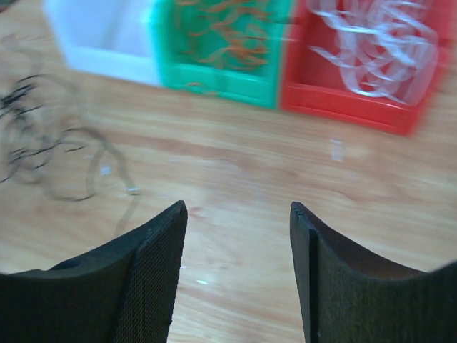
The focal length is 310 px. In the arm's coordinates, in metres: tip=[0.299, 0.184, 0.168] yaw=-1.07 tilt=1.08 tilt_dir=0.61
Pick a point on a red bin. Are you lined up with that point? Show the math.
Red bin: at (351, 114)
Where the gripper would land if it went straight down: (276, 221)
Offset right in the picture ~ 0.071 m
Offset up in the picture ~ 0.090 m
Picture right, in the arm's axes = (cos(yaw), sin(yaw)) = (cos(-1.07), sin(-1.07)) = (0.480, -0.877)
Picture up, in the arm's axes = (-sin(yaw), cos(yaw)) = (0.877, 0.480)
Move = offset right * picture right + offset up * picture up = 0.071 * (0.480, -0.877) + 0.090 * (0.877, 0.480) = (0.113, -0.019) m
Target = tip + move = (0.299, 0.184) + (0.113, -0.019) = (0.412, 0.165) m
Distance to move = sqrt(0.113**2 + (-0.019)**2) = 0.115 m
Lined up (within 0.02 m)? 0.115 >= 0.02, so no
